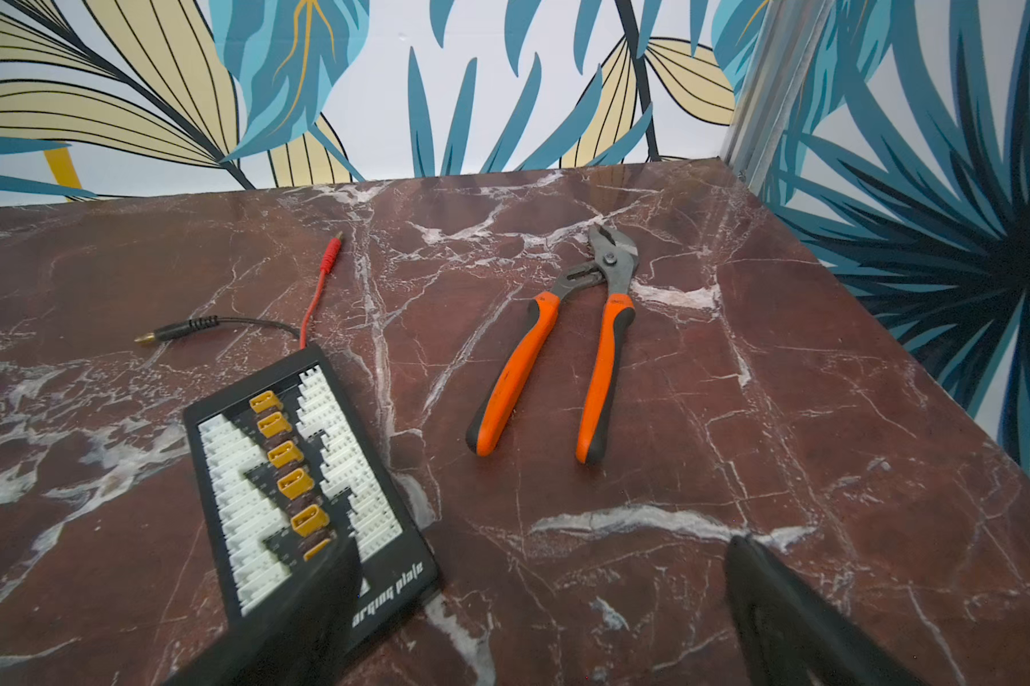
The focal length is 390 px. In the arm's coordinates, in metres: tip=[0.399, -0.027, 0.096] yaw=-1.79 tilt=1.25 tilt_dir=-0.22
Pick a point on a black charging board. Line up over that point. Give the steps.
Black charging board: pixel (284, 453)
Going straight down, the gripper lands at: (539, 632)
Error right in the image ~ -0.118 m
Error up in the image ~ 0.058 m
Image right, in the arm's axes = (cos(yaw), sin(yaw)) = (cos(-1.79), sin(-1.79)) = (-0.217, -0.976)
Image up, in the arm's axes = (-sin(yaw), cos(yaw)) = (0.976, -0.217)
Move = error right * image right + error up * image up = -0.118 * (-0.217, -0.976) + 0.058 * (0.976, -0.217) = (0.082, 0.103) m
Target = tip + move = (0.399, -0.027) + (0.082, 0.103) = (0.481, 0.076) m
Length of the move = sqrt(0.082**2 + 0.103**2) = 0.132 m
Lined up already (within 0.02 m)? 0.132 >= 0.02, so no
